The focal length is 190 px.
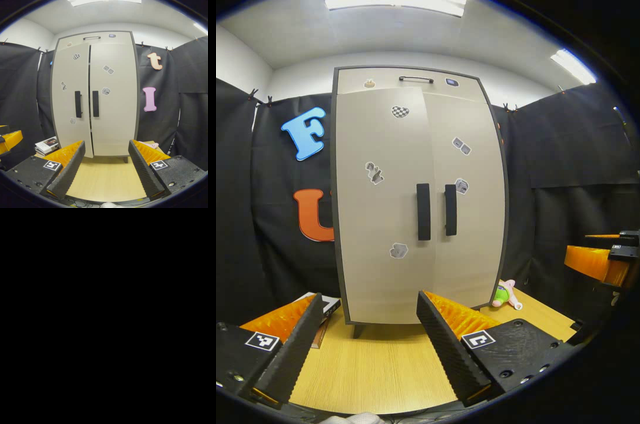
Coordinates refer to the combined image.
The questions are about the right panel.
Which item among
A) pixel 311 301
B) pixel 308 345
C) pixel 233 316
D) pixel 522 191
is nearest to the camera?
pixel 308 345

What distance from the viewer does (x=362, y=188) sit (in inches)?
16.66

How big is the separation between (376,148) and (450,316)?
42.8 cm

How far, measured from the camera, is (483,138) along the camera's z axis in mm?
519

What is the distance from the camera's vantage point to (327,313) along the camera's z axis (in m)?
0.57

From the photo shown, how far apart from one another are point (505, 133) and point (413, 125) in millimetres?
1027

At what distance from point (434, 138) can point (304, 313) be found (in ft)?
1.63

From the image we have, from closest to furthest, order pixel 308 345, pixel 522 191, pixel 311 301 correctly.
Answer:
pixel 308 345 → pixel 311 301 → pixel 522 191

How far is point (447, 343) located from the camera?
8.0 cm

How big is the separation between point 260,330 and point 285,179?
37.73 inches

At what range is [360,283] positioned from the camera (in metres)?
0.44

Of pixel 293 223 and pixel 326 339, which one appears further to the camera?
pixel 293 223

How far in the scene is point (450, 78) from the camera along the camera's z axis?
20.40 inches

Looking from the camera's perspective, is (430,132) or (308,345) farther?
(430,132)

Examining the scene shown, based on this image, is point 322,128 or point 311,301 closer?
point 311,301

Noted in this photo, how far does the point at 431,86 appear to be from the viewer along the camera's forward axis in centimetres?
49.8

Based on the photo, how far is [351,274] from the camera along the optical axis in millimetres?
433

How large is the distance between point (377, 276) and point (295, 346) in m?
0.41

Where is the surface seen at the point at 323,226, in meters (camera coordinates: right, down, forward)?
(-0.516, 0.084, 0.829)

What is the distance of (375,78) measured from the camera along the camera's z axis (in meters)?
0.44

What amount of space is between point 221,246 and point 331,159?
674 millimetres

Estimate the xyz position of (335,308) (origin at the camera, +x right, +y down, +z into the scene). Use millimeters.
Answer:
(-376, 495, 659)

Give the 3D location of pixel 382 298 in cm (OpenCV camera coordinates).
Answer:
(-11.1, 27.3, 45.8)
